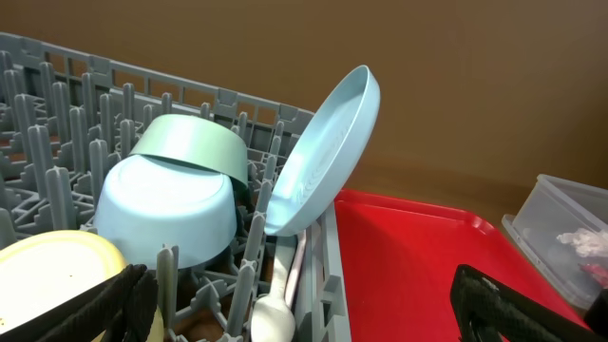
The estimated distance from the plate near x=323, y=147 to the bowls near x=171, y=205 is 7.3 in.
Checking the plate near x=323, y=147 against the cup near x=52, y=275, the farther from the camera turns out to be the plate.
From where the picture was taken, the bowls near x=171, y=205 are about 8.9 in away.
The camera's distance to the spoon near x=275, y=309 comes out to 8.6 in.
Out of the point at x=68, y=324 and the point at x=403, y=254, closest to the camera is the point at x=68, y=324.
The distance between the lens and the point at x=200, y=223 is 9.2 in.
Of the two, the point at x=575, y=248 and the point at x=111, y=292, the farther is the point at x=575, y=248.
